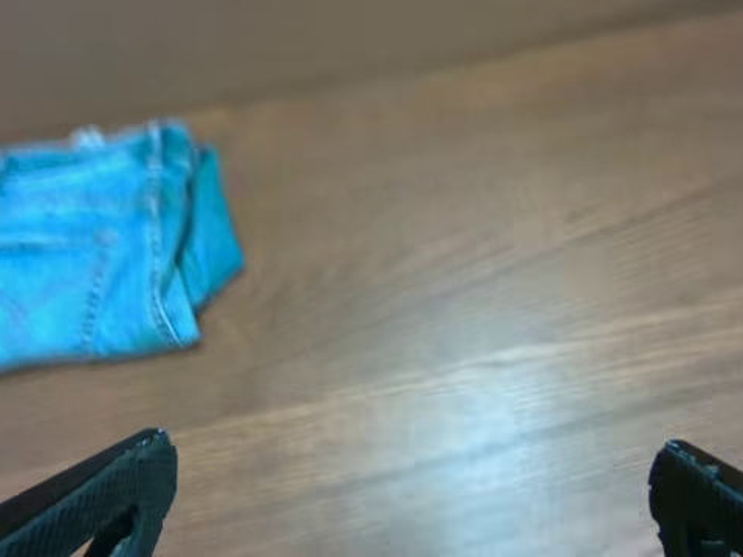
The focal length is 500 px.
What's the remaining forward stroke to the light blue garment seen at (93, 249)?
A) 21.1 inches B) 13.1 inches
B) 13.1 inches
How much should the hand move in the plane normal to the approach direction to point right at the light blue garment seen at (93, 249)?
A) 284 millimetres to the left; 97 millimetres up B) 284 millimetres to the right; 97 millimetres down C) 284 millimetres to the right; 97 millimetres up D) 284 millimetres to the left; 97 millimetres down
D) 284 millimetres to the left; 97 millimetres down
